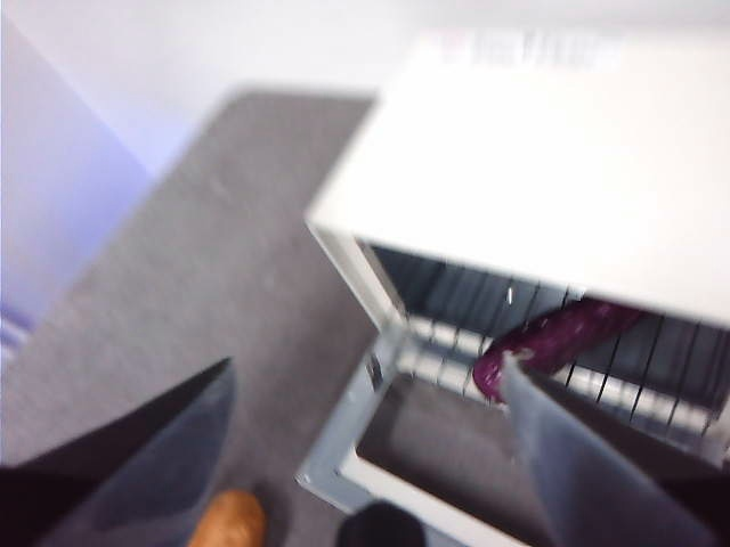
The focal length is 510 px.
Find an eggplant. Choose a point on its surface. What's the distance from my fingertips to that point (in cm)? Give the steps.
Where the fingertips would meet: at (373, 371), depth ≈ 13.4 cm
Eggplant: at (549, 341), depth ≈ 36.1 cm
Forward = object depth - fingertip depth = 36.1 - 13.4 = 22.7 cm
Right of the fingertips ≈ 12.3 cm
Down from the fingertips ≈ 2.3 cm
Distance = √(forward² + right² + down²) = √(22.7² + 12.3² + 2.3²) = 25.9 cm
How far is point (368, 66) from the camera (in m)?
0.760
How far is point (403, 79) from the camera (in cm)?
45.6
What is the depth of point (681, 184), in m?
0.296
